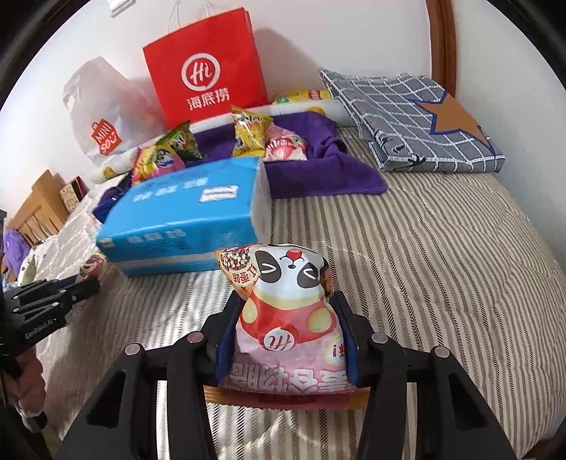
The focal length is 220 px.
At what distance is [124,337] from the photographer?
0.430ft

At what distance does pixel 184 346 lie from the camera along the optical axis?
69 millimetres

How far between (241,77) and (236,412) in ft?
1.549

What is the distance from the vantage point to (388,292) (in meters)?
0.136

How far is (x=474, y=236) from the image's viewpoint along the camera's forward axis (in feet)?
0.504

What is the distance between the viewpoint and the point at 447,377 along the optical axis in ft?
0.157

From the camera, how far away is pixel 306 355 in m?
0.076

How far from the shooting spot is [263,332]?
8.0cm

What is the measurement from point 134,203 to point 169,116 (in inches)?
13.91

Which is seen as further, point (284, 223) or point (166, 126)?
point (166, 126)

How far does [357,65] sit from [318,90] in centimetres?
12.4

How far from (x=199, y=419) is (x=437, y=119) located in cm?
44.6

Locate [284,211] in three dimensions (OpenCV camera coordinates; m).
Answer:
(-0.002, -0.028, 0.208)

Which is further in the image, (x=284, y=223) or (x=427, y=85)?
(x=427, y=85)

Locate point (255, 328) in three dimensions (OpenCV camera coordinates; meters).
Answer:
(-0.012, 0.035, 0.082)

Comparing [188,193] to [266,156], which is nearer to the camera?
[188,193]

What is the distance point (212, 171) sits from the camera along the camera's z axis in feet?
0.529
